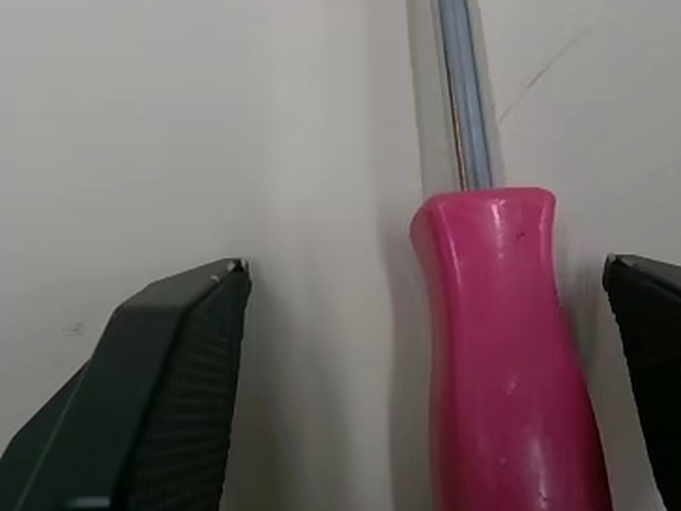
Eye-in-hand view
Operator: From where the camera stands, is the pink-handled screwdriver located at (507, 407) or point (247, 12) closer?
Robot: the pink-handled screwdriver located at (507, 407)
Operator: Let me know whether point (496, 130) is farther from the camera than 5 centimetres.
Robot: yes
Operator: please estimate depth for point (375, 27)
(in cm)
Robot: 10.7 centimetres
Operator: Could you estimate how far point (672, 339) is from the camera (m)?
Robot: 0.080 metres
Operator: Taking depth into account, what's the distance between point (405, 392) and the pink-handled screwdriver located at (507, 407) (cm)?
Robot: 1.9 centimetres
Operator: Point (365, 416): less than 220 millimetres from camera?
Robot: yes
